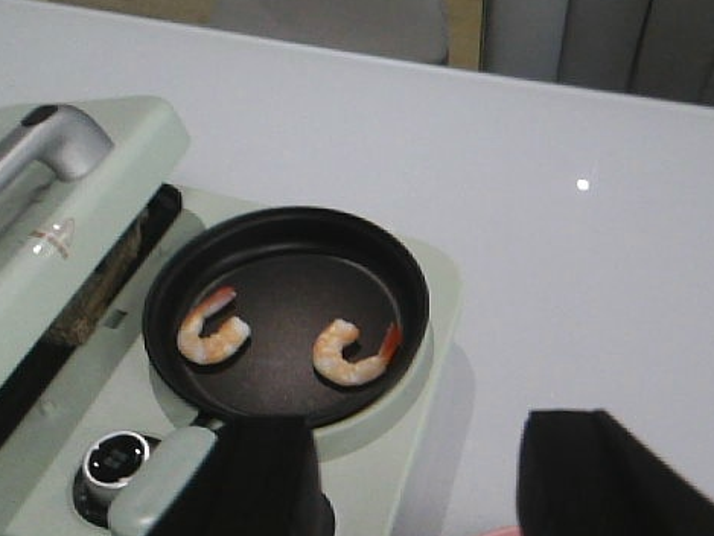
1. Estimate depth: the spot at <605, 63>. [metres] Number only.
1.161
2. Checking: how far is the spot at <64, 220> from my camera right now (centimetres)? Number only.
40.2
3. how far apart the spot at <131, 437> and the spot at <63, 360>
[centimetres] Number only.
8.8
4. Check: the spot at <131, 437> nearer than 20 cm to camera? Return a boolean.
False
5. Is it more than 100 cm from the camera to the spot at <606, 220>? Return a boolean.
False
